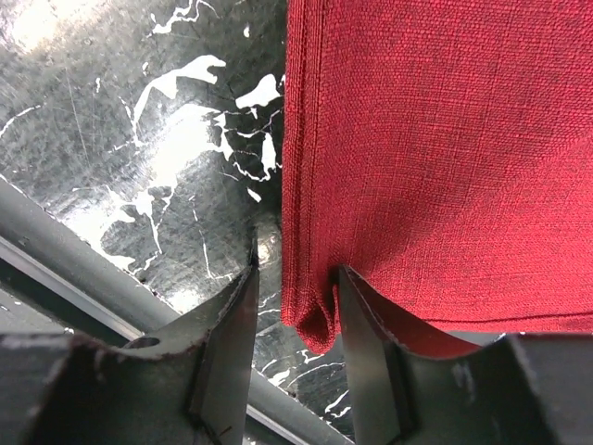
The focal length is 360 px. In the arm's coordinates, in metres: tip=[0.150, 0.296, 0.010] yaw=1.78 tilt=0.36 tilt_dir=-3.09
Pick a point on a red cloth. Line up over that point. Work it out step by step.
Red cloth: pixel (437, 155)
Going straight down, the gripper lands at: (295, 273)
Error right in the image ≈ 0.050 m
Error up in the image ≈ 0.051 m
Image right, in the arm's axes = (cos(yaw), sin(yaw)) = (cos(1.78), sin(1.78)) = (-0.208, 0.978)
Image up, in the arm's axes = (-sin(yaw), cos(yaw)) = (-0.978, -0.208)
Move = error right × image right + error up × image up = 0.050 × (-0.208, 0.978) + 0.051 × (-0.978, -0.208) = (-0.060, 0.038) m
Target = tip + move = (0.150, 0.296) + (-0.060, 0.038) = (0.090, 0.334) m
Length of the move = √((-0.060)² + 0.038²) = 0.071 m
Lined up to begin with (within 0.02 m)? 0.071 ≥ 0.02, so no
